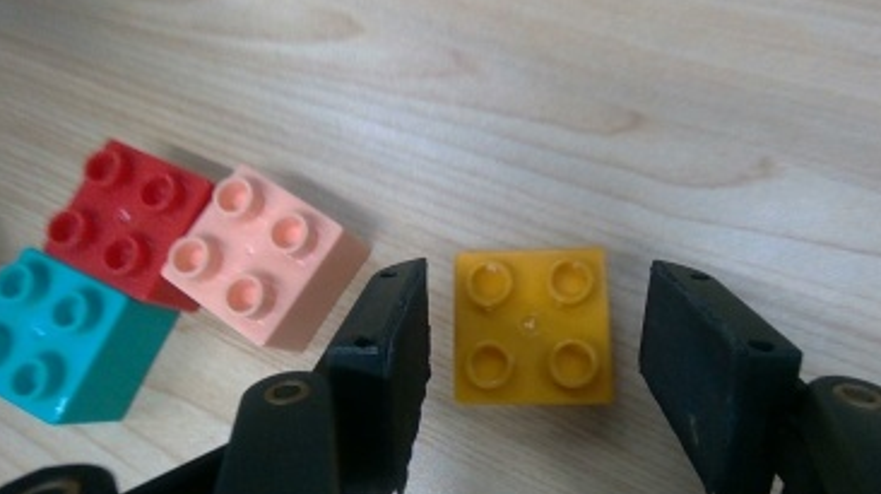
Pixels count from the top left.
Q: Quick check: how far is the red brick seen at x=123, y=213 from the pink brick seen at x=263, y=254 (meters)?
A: Best guess: 0.037 meters.
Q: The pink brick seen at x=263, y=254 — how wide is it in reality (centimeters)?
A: About 3.6 centimeters, judging by the image.
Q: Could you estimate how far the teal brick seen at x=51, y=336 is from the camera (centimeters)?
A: That's 11.8 centimeters.
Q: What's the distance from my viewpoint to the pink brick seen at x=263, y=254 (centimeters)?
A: It's 11.6 centimeters away.
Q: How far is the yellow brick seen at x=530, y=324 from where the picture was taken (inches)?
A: About 4.7 inches from the camera.
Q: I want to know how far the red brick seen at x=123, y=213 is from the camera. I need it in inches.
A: I'd say 4.8 inches.
